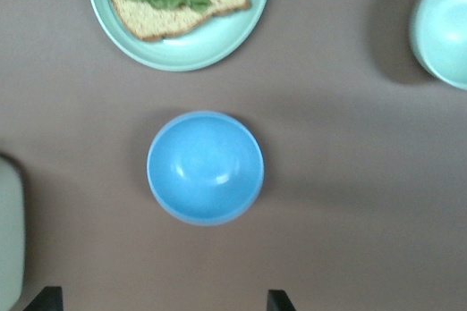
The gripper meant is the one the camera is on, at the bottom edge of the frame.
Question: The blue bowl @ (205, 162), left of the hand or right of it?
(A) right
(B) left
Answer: (A) right

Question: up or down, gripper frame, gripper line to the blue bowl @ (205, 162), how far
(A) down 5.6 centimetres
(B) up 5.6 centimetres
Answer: (B) up 5.6 centimetres

